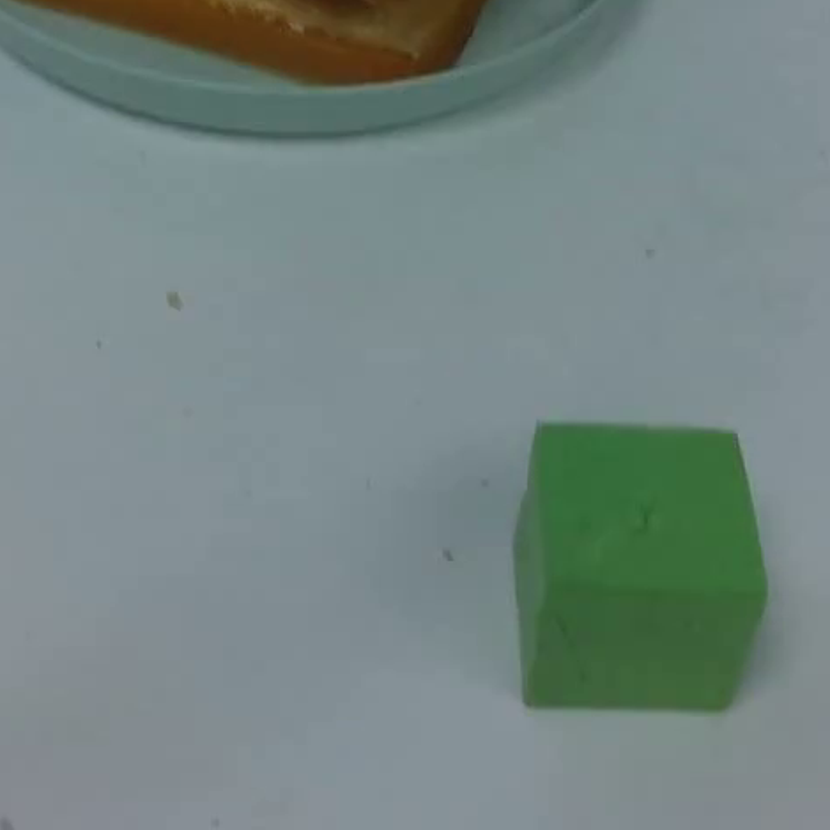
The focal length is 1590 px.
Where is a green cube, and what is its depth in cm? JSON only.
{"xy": [637, 526], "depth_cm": 25.0}
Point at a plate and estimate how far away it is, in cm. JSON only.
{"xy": [174, 84], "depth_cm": 35.2}
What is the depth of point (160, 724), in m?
0.255
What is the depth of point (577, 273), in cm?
34.1
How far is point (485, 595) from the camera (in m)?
0.278
